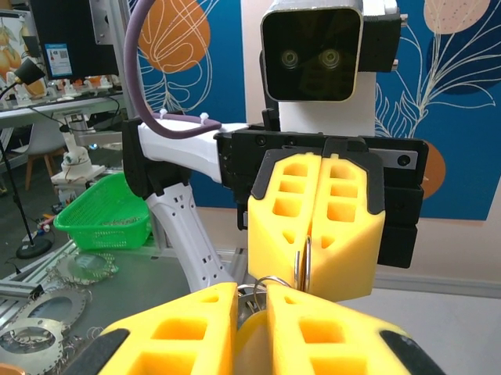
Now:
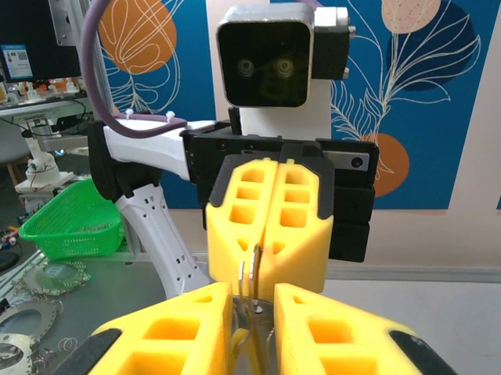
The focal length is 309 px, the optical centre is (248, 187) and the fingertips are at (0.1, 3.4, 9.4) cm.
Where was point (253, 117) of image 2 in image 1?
[292, 114]
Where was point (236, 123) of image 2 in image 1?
[270, 126]
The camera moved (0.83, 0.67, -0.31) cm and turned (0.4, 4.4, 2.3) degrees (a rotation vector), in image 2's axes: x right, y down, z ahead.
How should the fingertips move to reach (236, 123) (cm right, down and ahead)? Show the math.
Same point in image 1: (270, 126)
Lens distortion: small
With the camera's turn undone = (270, 126) rotated by (-0.4, -4.4, -2.3) degrees = (244, 128)
Disparity in x = 244 − 236 = 8 px, too small to triangulate
Depth ≈ 25.1 cm
Right of the camera = (x − centre x) × depth / focal length = (236 − 248) × 25.1 / 309 = -1.0 cm
Down from the camera = (y − centre y) × depth / focal length = (123 − 187) × 25.1 / 309 = -5.2 cm
Offset = (right, down, depth) − fingertips = (-1.0, -5.2, 25.1) − (0.1, 3.4, 9.4) = (-1.1, -8.6, 15.7) cm
Between the fingers? no
